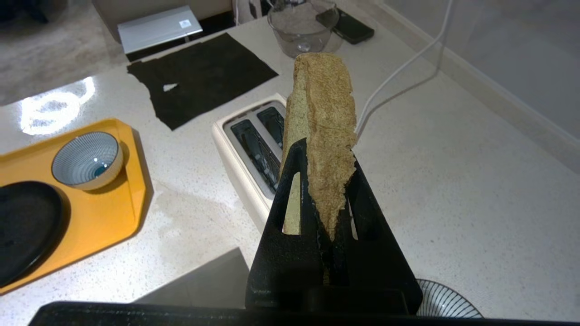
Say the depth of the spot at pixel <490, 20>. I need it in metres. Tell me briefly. Around 0.556 m.
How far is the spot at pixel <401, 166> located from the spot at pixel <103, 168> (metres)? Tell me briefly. About 0.573 m.
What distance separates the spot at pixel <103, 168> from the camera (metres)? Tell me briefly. Depth: 0.564 m.
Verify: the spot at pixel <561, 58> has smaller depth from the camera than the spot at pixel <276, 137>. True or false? False
